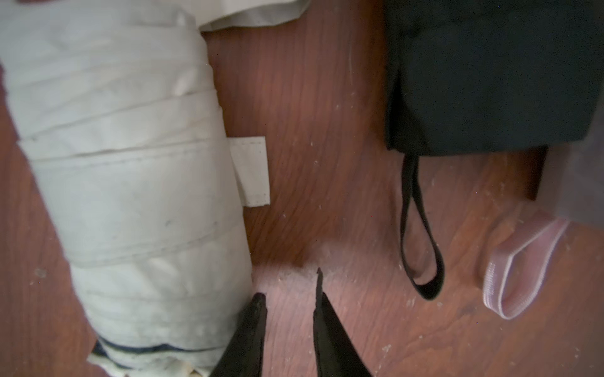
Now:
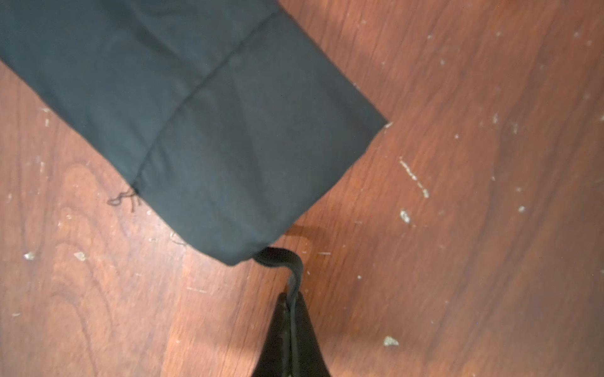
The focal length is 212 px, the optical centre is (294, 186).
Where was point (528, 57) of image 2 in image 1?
out of view
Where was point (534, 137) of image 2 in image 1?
out of view
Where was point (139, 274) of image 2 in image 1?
out of view
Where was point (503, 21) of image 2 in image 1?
out of view
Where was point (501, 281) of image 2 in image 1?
out of view
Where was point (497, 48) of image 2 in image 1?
out of view
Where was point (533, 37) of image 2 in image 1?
out of view
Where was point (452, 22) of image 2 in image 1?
out of view
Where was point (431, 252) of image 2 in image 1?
out of view
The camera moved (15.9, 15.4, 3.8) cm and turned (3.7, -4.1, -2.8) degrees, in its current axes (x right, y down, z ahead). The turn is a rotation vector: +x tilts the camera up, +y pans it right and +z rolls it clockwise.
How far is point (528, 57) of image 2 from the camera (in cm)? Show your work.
Match in image 1: out of view, so can't triangulate
Depth by eye ≈ 7.9 cm
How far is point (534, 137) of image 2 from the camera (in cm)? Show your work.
Match in image 1: out of view, so can't triangulate
Depth by eye ≈ 8.3 cm
